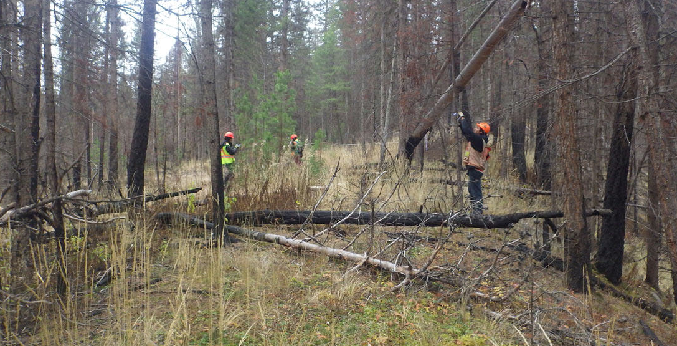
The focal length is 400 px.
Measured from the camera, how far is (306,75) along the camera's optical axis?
34116 mm

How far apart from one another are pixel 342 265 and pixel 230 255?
4.34 feet

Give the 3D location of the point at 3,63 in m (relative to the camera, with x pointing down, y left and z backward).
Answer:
(-0.86, 2.61, -3.15)

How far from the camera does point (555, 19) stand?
4.99 meters

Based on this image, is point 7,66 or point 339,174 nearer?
point 7,66

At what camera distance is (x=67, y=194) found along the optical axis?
349 cm

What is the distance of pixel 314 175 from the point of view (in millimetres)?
9068

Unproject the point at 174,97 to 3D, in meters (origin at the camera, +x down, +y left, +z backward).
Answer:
(-0.94, 2.04, -4.96)

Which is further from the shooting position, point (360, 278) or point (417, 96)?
point (417, 96)

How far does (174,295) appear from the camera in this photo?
11.7ft

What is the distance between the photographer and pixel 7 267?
126 inches

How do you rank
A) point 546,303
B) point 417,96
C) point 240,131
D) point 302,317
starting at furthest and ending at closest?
point 240,131
point 417,96
point 546,303
point 302,317

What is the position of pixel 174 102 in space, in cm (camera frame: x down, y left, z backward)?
(-94, 218, -531)

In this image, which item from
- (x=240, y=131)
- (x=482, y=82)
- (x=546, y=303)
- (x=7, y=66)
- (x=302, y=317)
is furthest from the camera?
(x=482, y=82)

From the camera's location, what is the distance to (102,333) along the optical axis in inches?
112

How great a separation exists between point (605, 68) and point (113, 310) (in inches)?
227

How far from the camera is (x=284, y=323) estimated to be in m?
3.14

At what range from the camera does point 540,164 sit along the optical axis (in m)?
9.67

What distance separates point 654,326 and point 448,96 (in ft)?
18.7

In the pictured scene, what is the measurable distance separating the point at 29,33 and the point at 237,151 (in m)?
6.98

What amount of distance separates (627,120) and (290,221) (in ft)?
17.5

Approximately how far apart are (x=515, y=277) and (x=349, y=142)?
1905 centimetres
